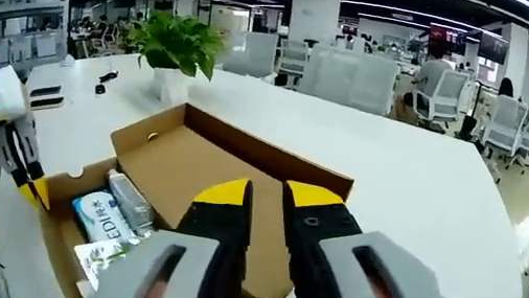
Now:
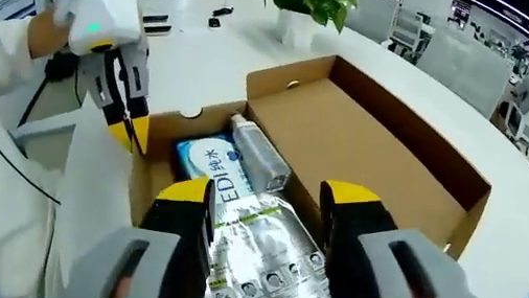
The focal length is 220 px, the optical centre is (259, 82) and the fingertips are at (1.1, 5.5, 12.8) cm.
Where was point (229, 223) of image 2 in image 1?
[109, 258]
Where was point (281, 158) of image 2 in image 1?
[145, 199]
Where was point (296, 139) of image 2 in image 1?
[157, 182]
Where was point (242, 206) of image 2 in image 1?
[123, 241]
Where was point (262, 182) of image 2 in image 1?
[135, 220]
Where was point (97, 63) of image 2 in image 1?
[1, 135]
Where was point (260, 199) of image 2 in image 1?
[136, 233]
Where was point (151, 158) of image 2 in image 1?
[59, 217]
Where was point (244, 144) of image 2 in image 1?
[116, 193]
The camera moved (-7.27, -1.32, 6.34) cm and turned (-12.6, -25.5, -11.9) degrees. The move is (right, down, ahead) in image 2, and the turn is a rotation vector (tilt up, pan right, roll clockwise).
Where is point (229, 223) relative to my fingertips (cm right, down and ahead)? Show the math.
Match in image 1: (109, 258)
Lens distortion: too large to triangulate
Estimated depth ≈ 16.9 cm
Right of the camera ≈ -2.7 cm
Down from the camera ≈ 12.8 cm
From the fingertips = (right, down, depth) − fingertips = (-2.7, 12.8, 16.9) − (1.1, 5.5, 12.8) = (-3.8, 7.3, 4.1) cm
Would closing now pinch that exact spot? no
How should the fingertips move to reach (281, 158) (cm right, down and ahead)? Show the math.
Match in image 1: (145, 199)
Lens distortion: too large to triangulate
Estimated depth ≈ 21.4 cm
Right of the camera ≈ 2.3 cm
Down from the camera ≈ 7.7 cm
From the fingertips = (right, down, depth) − fingertips = (2.3, 7.7, 21.4) − (1.1, 5.5, 12.8) = (1.2, 2.2, 8.6) cm
Would closing now pinch that exact spot? no
